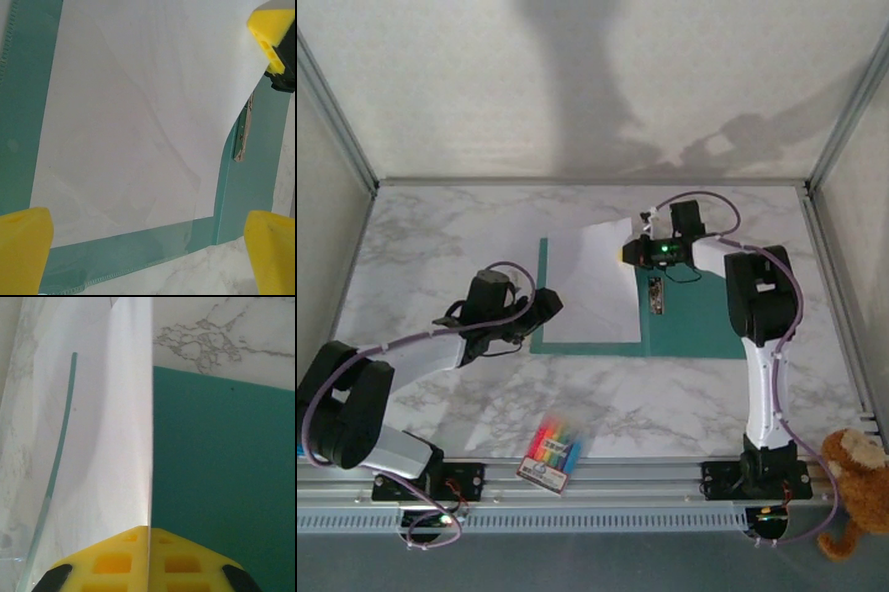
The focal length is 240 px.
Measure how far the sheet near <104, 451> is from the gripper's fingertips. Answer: 9.7 centimeters
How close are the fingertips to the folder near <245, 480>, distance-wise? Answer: 4.4 centimeters
